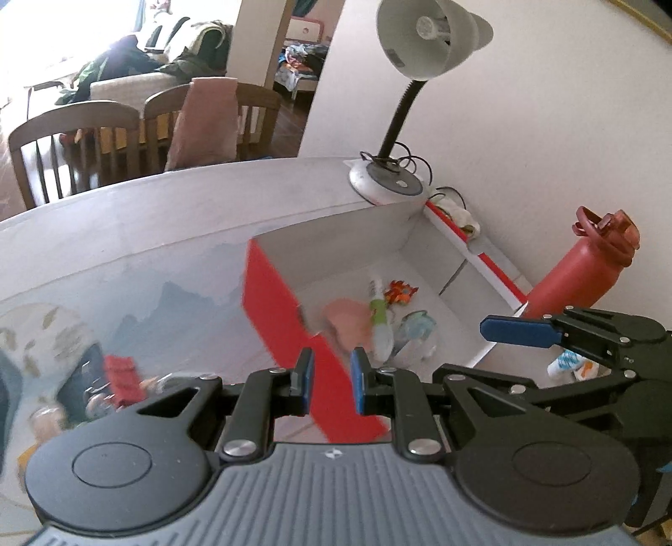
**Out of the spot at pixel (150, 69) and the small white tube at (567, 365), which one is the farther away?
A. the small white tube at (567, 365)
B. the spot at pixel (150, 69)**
B

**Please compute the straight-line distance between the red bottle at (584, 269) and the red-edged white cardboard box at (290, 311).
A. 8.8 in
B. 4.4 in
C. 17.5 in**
C

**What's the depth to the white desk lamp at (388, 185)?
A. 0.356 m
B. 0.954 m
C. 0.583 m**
C

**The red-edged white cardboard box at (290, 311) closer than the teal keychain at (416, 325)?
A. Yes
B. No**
A

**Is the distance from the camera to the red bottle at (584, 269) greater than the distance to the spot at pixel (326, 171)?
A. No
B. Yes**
A

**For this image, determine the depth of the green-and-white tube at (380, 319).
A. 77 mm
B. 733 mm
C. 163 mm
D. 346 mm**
D

